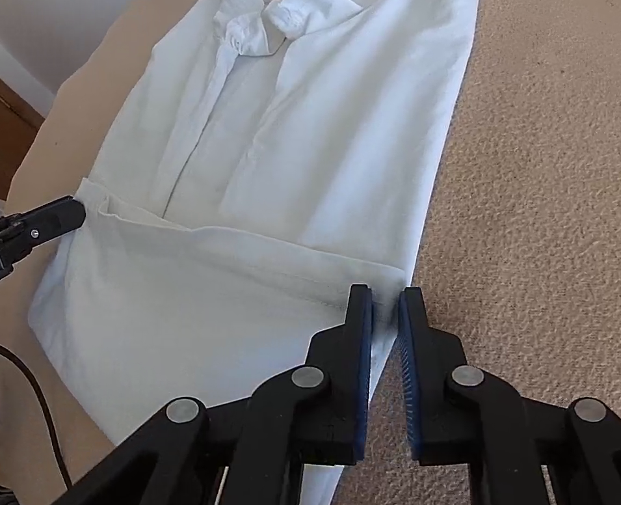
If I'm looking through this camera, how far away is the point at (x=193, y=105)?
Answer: Estimated at 20.8 centimeters.
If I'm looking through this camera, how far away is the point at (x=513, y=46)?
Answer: Estimated at 13.9 centimeters.
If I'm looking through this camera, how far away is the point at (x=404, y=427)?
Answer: Estimated at 11.1 centimeters.
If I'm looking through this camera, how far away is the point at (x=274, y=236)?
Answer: Estimated at 14.8 centimeters.
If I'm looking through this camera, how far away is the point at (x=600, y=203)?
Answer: Estimated at 10.5 centimeters.
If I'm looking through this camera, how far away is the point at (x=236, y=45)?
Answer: Estimated at 20.7 centimeters.
